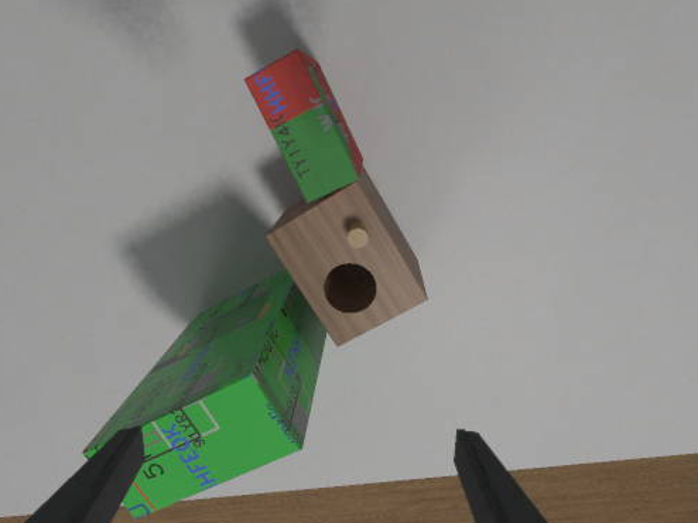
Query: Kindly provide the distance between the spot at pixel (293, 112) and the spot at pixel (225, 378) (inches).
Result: 5 inches.
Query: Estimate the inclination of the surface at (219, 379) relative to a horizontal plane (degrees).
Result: 90 degrees.
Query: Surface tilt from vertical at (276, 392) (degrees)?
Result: 0 degrees.
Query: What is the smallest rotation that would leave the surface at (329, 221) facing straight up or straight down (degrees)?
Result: 0 degrees.
